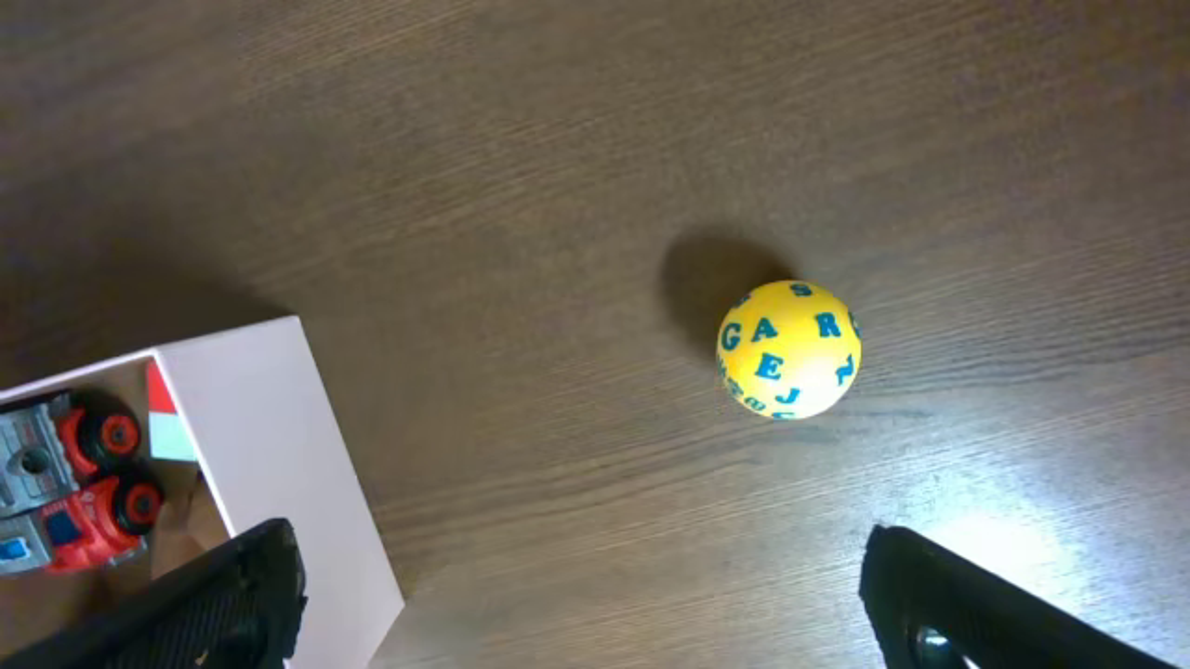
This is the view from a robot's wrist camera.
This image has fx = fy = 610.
Question: What's the distance to the ball from the camera position? Give it in meters.
Answer: Approximately 0.261 m

Question: Tell me the width of the ball in the real world. Give it in meters.
Answer: Approximately 0.062 m

